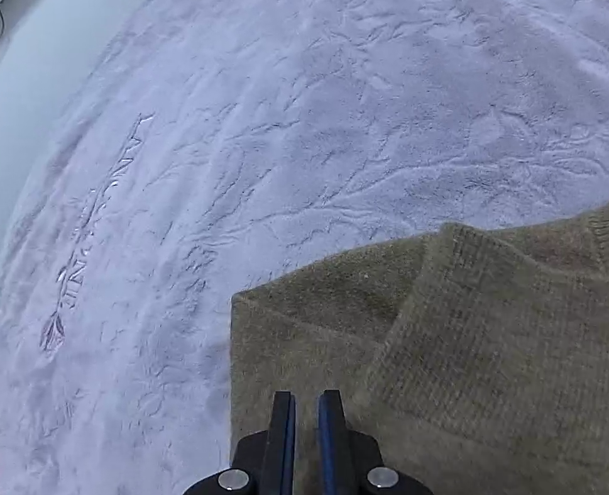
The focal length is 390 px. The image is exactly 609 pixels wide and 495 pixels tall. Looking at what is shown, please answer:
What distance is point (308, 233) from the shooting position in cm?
16.4

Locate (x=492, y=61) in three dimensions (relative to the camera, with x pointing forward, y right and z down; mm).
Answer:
(159, 91, -95)

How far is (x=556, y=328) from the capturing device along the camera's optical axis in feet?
0.336

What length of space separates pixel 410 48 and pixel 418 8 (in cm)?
4.1

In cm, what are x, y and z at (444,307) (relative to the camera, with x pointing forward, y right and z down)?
(11.5, 4.4, 1.8)

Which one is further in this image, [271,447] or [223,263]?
[223,263]

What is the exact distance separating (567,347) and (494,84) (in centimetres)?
12.1

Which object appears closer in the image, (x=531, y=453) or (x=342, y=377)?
(x=531, y=453)

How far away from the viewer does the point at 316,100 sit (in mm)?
194

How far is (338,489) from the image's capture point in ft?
0.236

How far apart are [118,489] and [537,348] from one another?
0.206 metres

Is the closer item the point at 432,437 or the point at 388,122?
the point at 432,437

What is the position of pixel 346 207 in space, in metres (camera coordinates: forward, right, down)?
(0.161, 0.017, -0.017)

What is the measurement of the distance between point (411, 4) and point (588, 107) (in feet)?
0.402

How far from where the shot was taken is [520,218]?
12.8 centimetres

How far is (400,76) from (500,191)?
81 mm

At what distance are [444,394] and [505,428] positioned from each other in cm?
2.2

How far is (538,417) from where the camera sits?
9.1 cm

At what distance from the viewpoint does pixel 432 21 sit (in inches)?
7.30

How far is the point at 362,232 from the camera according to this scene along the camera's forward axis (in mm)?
153

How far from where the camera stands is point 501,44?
0.160m
